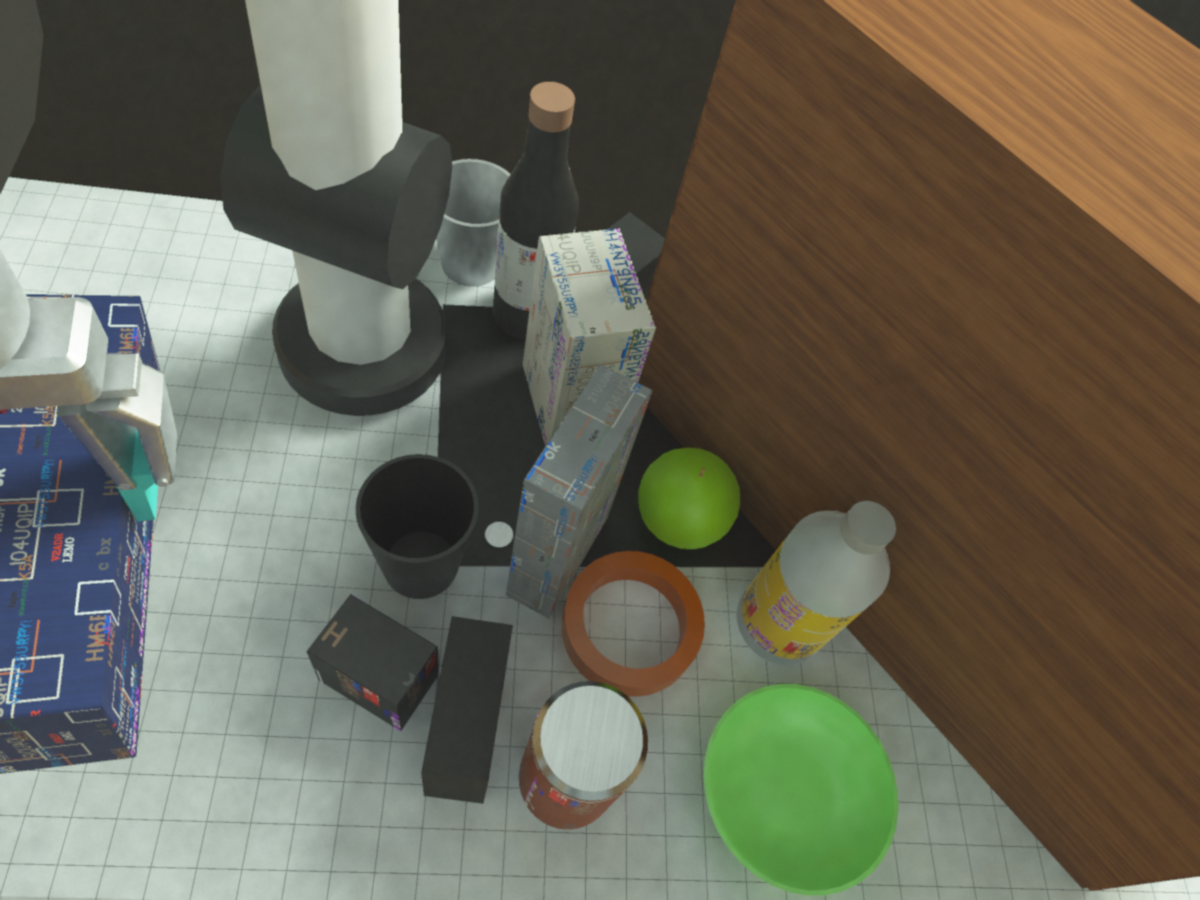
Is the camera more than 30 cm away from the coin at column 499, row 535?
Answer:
Yep
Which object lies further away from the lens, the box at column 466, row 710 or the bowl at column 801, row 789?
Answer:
The bowl
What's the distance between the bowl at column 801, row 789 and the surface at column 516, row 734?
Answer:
20 cm
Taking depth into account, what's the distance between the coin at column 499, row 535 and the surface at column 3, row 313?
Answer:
42 cm
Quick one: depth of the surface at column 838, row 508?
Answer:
63 cm
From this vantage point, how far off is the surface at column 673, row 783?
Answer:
62 cm
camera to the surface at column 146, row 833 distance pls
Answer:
56 cm
